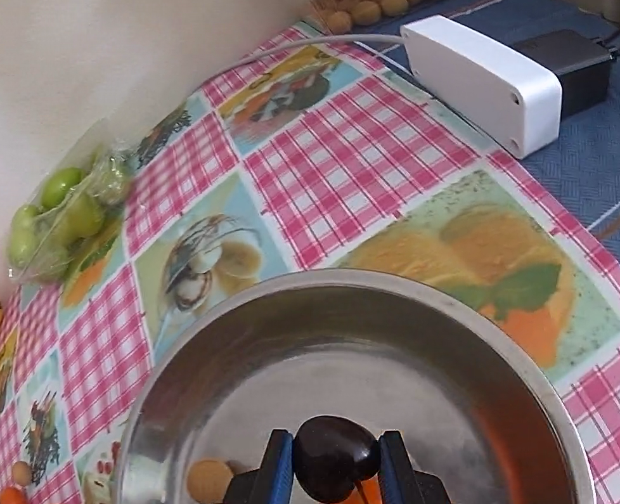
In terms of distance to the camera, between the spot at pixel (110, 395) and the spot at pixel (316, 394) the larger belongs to the spot at pixel (110, 395).
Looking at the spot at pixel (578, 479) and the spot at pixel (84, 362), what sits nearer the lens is the spot at pixel (578, 479).
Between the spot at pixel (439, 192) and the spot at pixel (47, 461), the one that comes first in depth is the spot at pixel (439, 192).
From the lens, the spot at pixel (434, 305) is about 0.141 m away.
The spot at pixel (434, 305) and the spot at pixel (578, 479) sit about 0.083 m from each other.
